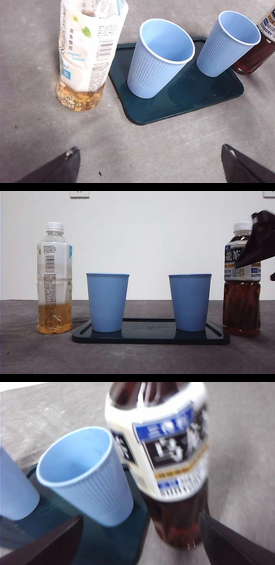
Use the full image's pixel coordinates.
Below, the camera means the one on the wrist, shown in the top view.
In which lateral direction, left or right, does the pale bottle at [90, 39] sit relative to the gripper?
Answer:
I'd say left.
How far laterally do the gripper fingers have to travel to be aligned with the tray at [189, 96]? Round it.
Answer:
Roughly 7 centimetres right for the tray at [189, 96].
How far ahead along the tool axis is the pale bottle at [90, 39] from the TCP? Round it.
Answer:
13 centimetres ahead.
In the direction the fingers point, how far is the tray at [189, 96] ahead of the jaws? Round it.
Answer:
That'd be 30 centimetres.
